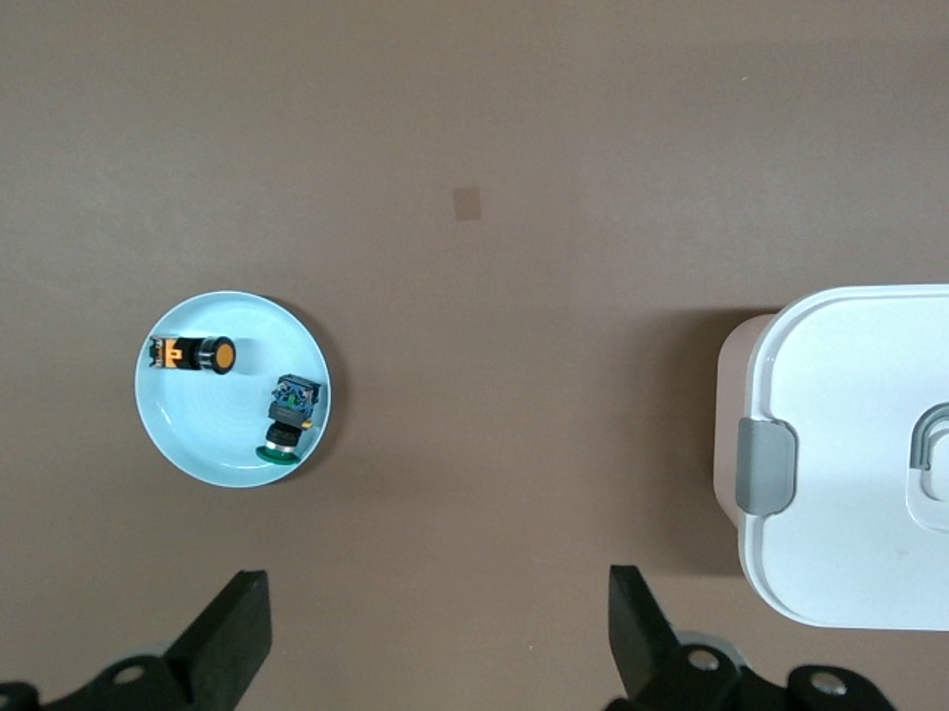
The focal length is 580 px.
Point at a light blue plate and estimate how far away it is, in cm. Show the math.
Location: (205, 421)
Edges: (135, 389), (329, 389)
Size in the image = 329 - 135 = 194 px
Actual size ≈ 18.6 cm
Distance = focal length * actual size / size in the image = 580 * 18.6 / 194 = 55.6 cm
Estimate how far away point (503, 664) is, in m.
0.572
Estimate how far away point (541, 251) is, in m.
0.523
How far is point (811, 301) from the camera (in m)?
0.371
